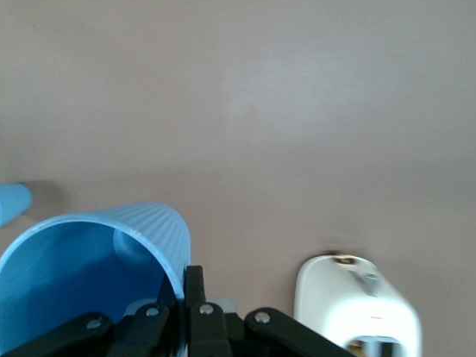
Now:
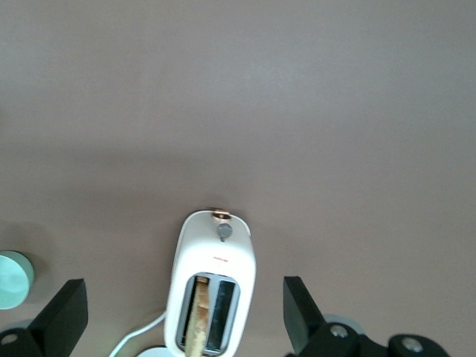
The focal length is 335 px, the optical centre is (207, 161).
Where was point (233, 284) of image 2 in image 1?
[391, 345]
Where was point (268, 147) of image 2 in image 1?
[379, 173]
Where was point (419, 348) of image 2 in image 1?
on the gripper
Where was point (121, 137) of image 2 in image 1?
[214, 192]
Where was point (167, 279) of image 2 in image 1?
hidden
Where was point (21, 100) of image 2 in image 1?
[103, 173]
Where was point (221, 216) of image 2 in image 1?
[345, 261]
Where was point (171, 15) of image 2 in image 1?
[248, 54]
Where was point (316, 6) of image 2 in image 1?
[405, 12]
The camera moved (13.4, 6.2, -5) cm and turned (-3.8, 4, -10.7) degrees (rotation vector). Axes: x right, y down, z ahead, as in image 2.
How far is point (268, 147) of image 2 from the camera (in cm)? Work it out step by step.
Same point in image 1: (379, 173)
Lens distortion: small
Without the rotation = (379, 173) rotated by (3.8, -4, 10.7) degrees = (347, 179)
Disparity in x = 347 − 268 = 79 px
Pixels from centre = 347 − 207 = 140 px
Depth = (focal length × move right − pixels from centre × move ahead) / disparity = (335 × 13.4 − 140 × (-5)) / 79 = (4489 − (-700)) / 79 = 5189 / 79 = 65.7 cm
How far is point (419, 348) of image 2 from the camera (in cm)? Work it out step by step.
Same point in image 1: it moves with the camera, so can't triangulate
Estimated depth ≈ 9.2 cm
